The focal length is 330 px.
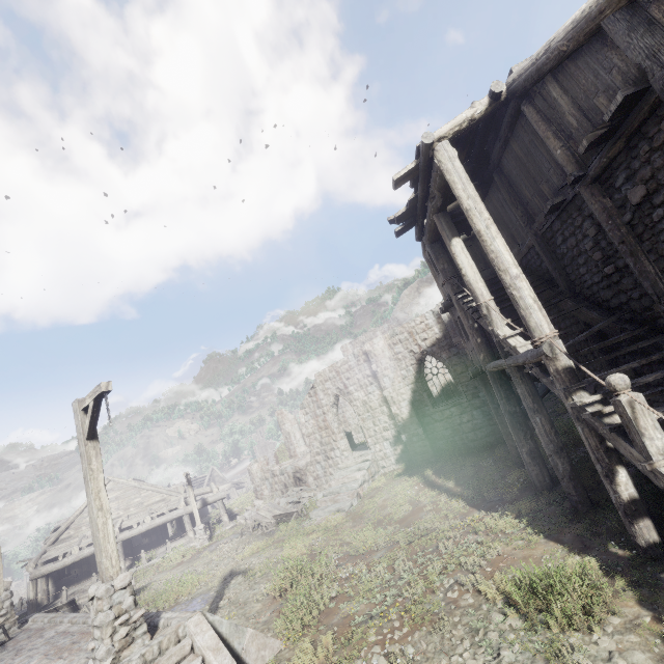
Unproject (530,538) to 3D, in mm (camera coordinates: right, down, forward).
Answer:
(4430, 4615, 7402)

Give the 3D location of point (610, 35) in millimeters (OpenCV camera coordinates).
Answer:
(4238, -4506, 5051)

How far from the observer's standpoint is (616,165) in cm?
598

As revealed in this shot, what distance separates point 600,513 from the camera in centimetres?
745

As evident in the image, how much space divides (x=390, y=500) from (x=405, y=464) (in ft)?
11.8

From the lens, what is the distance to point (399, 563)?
27.7 feet

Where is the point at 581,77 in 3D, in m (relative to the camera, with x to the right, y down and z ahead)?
(4.49, -4.59, 5.98)

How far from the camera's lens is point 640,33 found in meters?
4.68

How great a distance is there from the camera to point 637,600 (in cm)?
484

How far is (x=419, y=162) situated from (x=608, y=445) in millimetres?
7424

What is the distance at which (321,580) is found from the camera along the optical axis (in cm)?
931

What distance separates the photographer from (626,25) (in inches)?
189

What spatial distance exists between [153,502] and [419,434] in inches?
835

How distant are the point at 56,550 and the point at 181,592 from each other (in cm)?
1512

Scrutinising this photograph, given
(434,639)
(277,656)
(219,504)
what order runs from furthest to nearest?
1. (219,504)
2. (277,656)
3. (434,639)

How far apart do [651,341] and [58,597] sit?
32.7 metres

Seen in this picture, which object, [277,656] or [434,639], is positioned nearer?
[434,639]

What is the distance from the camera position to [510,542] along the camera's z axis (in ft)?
25.3

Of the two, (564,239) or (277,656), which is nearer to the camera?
(277,656)

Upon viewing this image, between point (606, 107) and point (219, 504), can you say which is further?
point (219, 504)

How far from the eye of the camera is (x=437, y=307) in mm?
17734

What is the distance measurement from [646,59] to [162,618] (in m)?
12.5

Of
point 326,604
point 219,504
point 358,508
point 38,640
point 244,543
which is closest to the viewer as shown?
point 326,604
